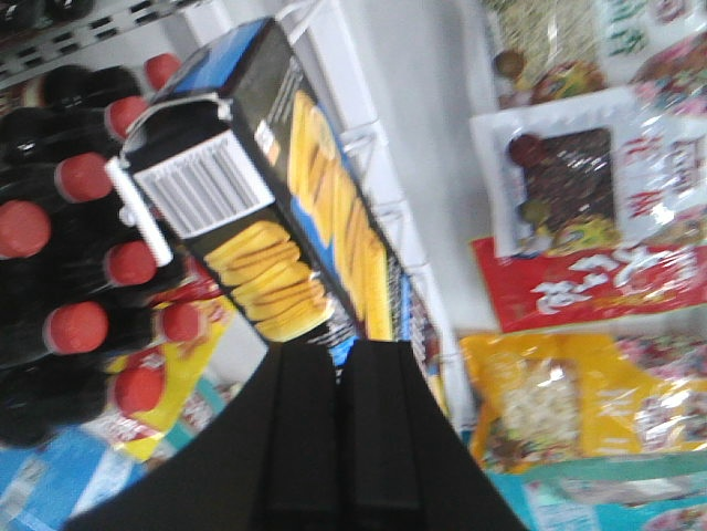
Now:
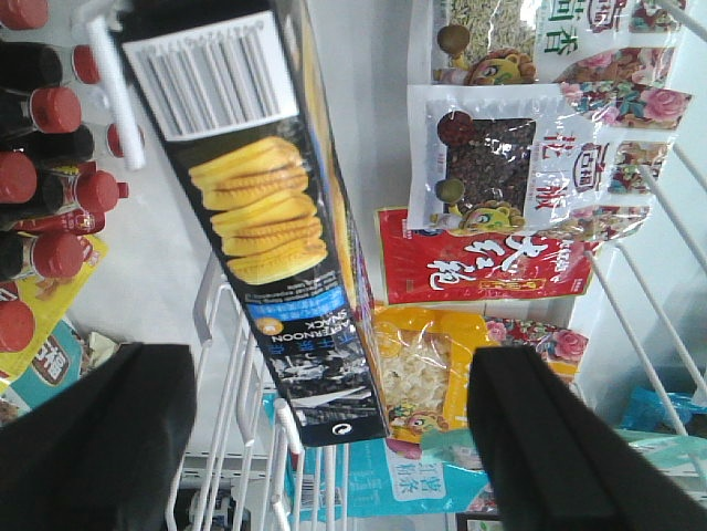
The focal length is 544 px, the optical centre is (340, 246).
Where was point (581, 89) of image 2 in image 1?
[656, 85]
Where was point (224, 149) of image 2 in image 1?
[226, 237]
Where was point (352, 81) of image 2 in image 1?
[424, 121]
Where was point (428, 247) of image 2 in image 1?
[529, 271]
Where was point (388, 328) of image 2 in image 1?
[509, 357]
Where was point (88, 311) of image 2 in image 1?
[229, 366]
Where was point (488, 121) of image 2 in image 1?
[559, 137]
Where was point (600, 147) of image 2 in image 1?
[692, 142]
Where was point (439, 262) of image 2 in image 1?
[545, 285]
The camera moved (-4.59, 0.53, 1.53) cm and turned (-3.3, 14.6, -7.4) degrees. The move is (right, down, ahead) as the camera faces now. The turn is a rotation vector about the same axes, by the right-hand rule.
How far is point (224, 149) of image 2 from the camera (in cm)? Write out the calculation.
Match in image 1: (226, 237)
Lens distortion: small
Without the rotation = (226, 237) rotated by (3.3, -14.6, 7.4) degrees = (74, 178)
Disparity in x = 74 − 224 = -150 px
Pixels from centre = 74 − 340 = -266 px
Depth = (focal length × move right − pixels from centre × move ahead) ÷ disparity = (544 × (-4.59) − (-266) × 1.53) ÷ (-150) = (-2496.96 − (-406.98)) ÷ (-150) = -2089.98 ÷ (-150) = 13.9 cm
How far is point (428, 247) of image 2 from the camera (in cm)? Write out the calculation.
Match in image 1: (529, 271)
Lens distortion: small
Without the rotation = (529, 271) rotated by (3.3, -14.6, 7.4) degrees = (381, 253)
Disparity in x = 381 − 428 = -47 px
Pixels from centre = 381 − 340 = 41 px
Depth = (focal length × move right − pixels from centre × move ahead) ÷ disparity = (544 × (-4.59) − 41 × 1.53) ÷ (-47) = (-2496.96 − 62.73) ÷ (-47) = -2559.69 ÷ (-47) = 54.5 cm
